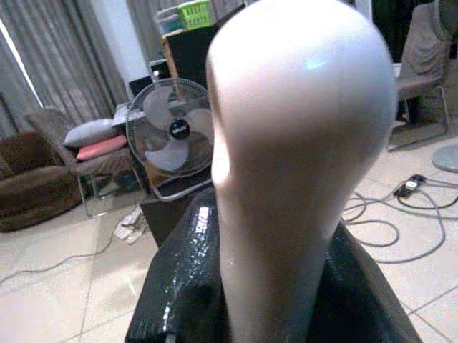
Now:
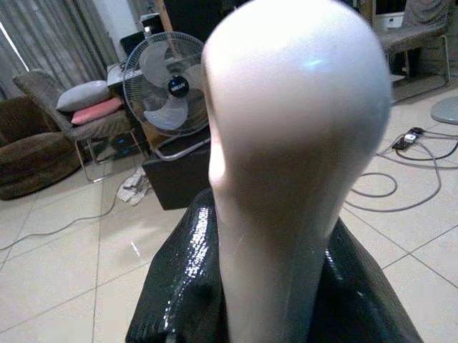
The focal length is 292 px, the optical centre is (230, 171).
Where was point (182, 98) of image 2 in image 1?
[182, 140]
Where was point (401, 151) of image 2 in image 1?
[403, 198]
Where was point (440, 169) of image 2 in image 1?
[443, 219]
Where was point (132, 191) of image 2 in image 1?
[130, 229]
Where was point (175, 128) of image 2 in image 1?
[174, 169]
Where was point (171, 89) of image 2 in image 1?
[172, 131]
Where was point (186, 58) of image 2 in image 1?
[188, 102]
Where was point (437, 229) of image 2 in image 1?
[442, 285]
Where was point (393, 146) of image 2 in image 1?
[394, 193]
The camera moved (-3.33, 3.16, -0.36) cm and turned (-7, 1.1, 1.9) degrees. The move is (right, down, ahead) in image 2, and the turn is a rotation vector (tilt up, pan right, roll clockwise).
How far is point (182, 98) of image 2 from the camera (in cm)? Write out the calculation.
Match in image 1: (182, 140)
Lens distortion: small
Without the rotation = (182, 140) rotated by (7, -1.1, -1.9) degrees = (174, 105)
Parallax in x = 174 - 182 = -8 px, too small to triangulate
Depth: about 131.9 cm
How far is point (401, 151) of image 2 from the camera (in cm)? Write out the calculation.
Match in image 1: (403, 198)
Lens distortion: small
Without the rotation = (403, 198) rotated by (7, -1.1, -1.9) degrees = (395, 157)
Parallax in x = 395 - 401 = -6 px, too small to triangulate
Depth: about 145.1 cm
